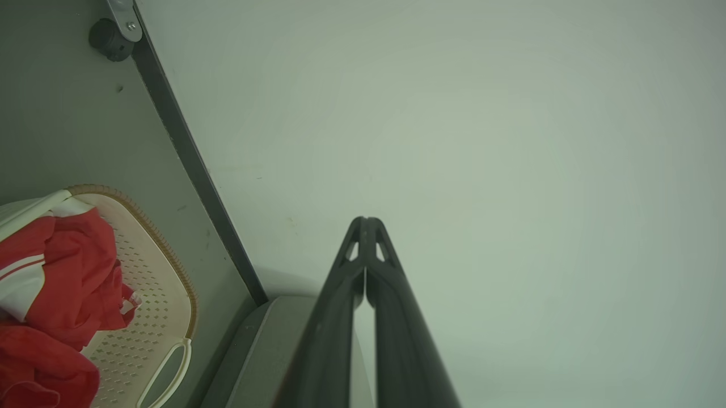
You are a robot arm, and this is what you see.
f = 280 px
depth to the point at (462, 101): 50.6 cm
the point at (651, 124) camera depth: 48.5 cm
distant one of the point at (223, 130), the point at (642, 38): The point at (223, 130)
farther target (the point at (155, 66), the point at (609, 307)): The point at (609, 307)
